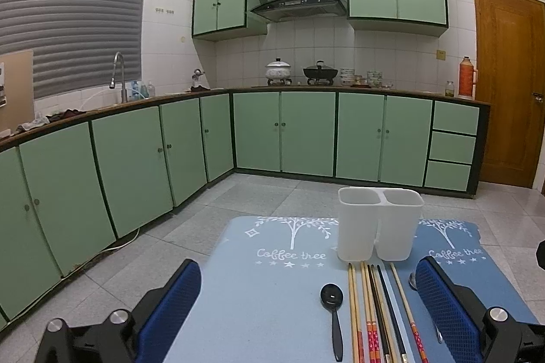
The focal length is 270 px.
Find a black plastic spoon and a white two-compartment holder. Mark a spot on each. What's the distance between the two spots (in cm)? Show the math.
Black plastic spoon: at (331, 293), depth ~ 38.3 cm
White two-compartment holder: at (381, 217), depth ~ 43.8 cm
Offset in the image plane ~ 14.3 cm
Depth offset = 43.8 - 38.3 = 5.5 cm
Total distance = sqrt(offset in the image plane**2 + depth offset**2) = sqrt(14.3**2 + 5.5**2) = 15.3 cm
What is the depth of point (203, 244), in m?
1.36
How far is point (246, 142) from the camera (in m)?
2.30
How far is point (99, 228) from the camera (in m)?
1.08
